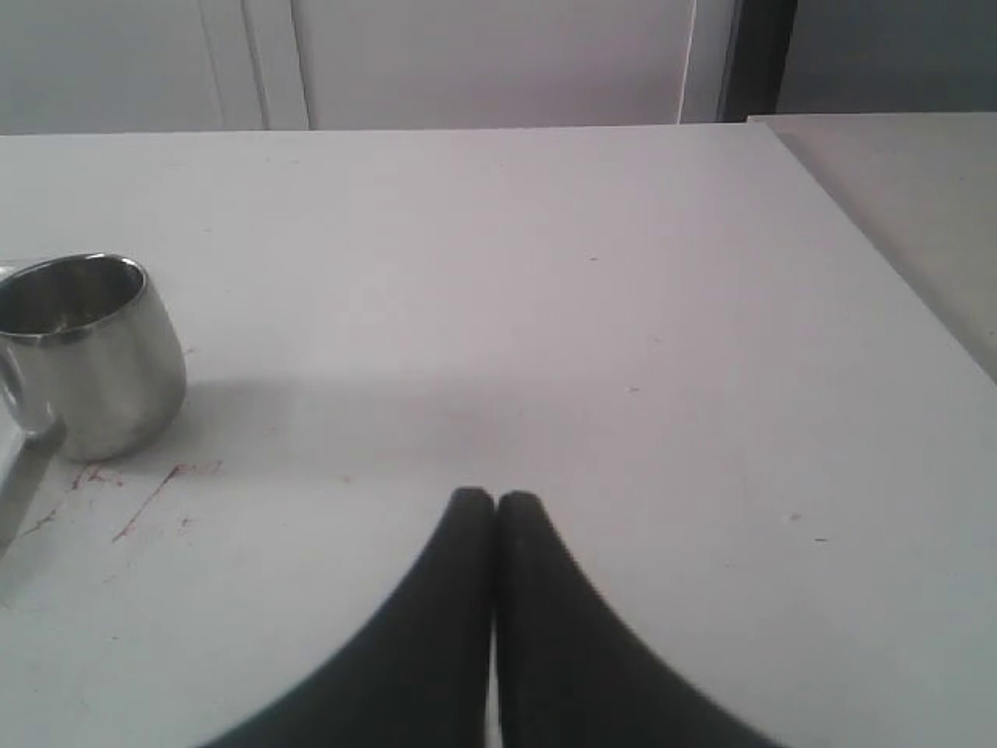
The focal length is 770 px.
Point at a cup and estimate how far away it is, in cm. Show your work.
Pixel: (91, 357)
Edges: (92, 254), (92, 460)
Span in the image = 460 − 254 = 206 px
Real span ≈ 9.8 cm
Depth = focal length × real span / span in the image = 770 × 9.8 / 206 = 36.6 cm
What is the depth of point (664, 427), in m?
0.386
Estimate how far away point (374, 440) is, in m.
0.385
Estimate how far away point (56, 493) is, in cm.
35.8
